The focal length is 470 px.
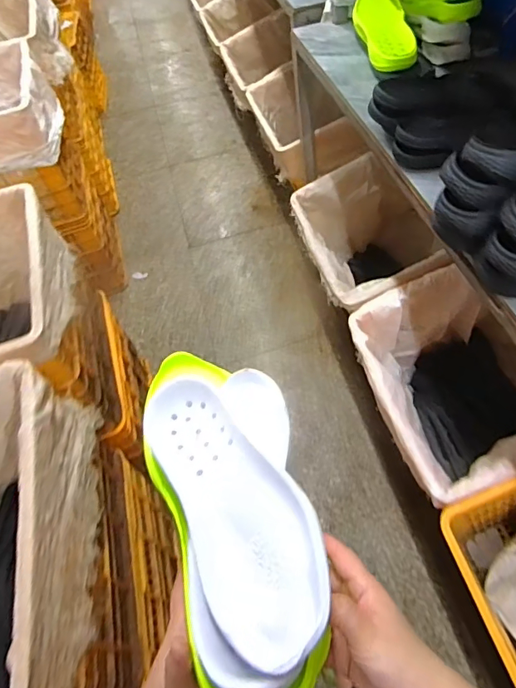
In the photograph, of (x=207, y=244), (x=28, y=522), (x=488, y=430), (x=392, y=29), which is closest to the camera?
(x=28, y=522)

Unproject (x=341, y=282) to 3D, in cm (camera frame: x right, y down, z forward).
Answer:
(22.0, -16.5, 119.7)

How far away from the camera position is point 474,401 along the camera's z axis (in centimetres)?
129.8

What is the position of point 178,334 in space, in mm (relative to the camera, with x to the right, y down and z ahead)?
(-296, -48, 1830)

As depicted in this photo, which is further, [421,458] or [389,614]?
[421,458]

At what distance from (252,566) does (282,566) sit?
0.079 ft

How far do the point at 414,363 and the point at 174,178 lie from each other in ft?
5.38

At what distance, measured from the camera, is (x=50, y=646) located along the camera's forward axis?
0.67 m

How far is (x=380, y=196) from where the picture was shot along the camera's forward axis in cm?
142.6

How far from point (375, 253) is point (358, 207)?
0.734 feet

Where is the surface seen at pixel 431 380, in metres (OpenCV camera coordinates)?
(0.508, 0.102, 1.355)

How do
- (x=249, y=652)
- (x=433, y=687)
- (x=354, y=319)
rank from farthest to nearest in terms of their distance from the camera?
(x=354, y=319)
(x=433, y=687)
(x=249, y=652)

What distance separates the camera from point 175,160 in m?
2.51

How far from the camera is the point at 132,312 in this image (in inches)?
76.09

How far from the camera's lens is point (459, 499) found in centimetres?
89.7

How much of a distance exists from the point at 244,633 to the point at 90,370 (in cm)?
91.1

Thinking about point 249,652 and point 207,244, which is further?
point 207,244

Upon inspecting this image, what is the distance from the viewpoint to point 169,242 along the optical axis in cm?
212.5

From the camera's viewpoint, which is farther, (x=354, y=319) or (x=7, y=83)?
(x=7, y=83)

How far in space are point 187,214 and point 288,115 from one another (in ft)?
2.18

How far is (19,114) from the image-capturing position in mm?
1355

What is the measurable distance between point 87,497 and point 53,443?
0.408ft

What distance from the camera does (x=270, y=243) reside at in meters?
2.06
